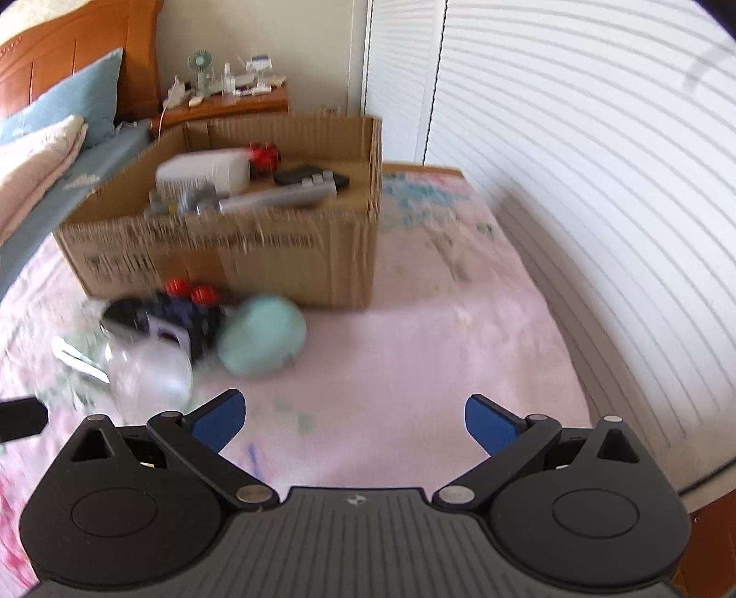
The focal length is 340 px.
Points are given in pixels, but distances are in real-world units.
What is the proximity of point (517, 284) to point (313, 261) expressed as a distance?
17.0 centimetres

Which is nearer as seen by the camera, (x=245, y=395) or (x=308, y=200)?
(x=245, y=395)

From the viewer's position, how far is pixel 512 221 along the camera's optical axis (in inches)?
18.48

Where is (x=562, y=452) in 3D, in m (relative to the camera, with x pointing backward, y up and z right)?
(-0.073, -0.036, 0.055)

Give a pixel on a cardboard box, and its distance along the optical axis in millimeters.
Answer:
[221,248], 197 millimeters

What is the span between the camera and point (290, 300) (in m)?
0.23

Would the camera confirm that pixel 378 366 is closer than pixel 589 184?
Yes

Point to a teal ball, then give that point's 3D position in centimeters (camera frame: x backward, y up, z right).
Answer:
(262, 342), at (-19.5, -1.5, -5.4)

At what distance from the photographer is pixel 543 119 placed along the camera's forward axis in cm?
34.5

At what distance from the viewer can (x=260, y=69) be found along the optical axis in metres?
0.93

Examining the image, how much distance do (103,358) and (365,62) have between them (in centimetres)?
144.9

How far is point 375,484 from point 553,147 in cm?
42.7

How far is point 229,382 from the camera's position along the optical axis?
7.80 inches

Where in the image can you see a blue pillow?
(69, 110)

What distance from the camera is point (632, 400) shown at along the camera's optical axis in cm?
27.6

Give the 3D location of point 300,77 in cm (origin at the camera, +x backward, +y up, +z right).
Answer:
(-118.3, 100.9, -23.2)

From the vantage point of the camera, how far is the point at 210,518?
0.05m

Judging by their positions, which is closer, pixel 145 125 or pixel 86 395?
pixel 86 395

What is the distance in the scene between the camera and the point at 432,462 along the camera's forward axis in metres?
0.17

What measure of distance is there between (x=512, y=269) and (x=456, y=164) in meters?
0.41
